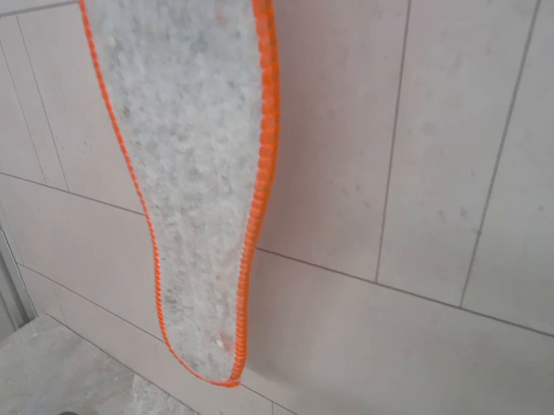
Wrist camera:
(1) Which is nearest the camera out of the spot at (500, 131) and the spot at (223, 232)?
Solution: spot at (500, 131)
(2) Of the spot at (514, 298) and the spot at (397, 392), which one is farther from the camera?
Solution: spot at (397, 392)
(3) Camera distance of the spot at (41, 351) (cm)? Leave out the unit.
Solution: 46.2
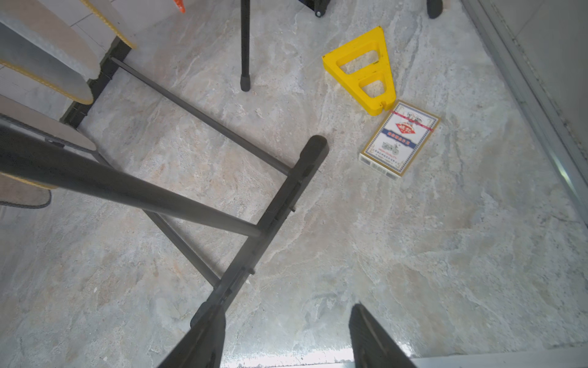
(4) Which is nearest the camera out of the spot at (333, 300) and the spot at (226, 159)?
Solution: spot at (333, 300)
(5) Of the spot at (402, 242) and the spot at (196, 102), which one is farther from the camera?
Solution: spot at (196, 102)
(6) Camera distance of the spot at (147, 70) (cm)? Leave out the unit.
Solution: 47.9
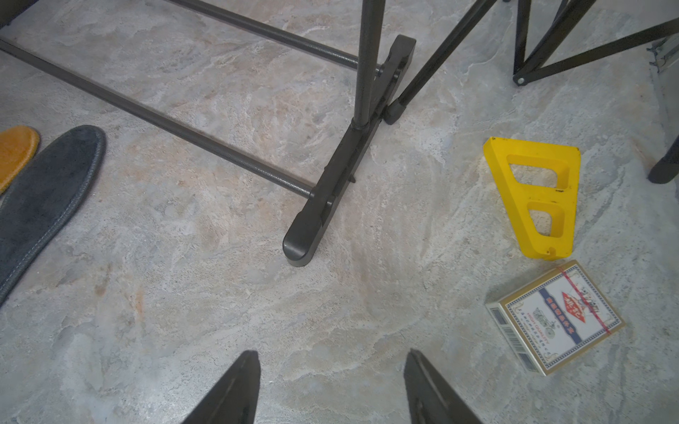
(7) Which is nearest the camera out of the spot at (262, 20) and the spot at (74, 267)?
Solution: spot at (74, 267)
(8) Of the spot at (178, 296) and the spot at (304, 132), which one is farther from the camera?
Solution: spot at (304, 132)
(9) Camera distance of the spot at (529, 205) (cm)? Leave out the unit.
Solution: 25.4
